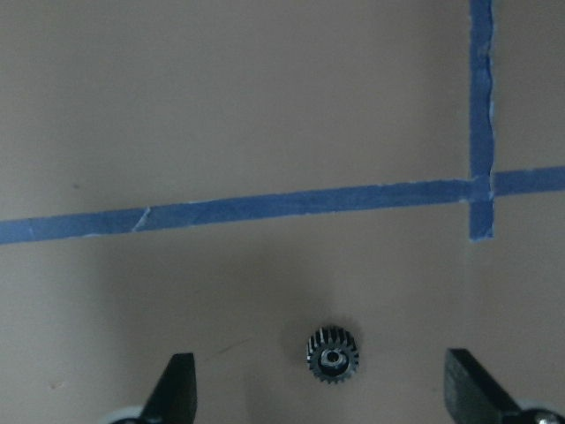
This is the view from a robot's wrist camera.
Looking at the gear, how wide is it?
approximately 2.2 centimeters
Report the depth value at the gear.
approximately 17.5 centimeters
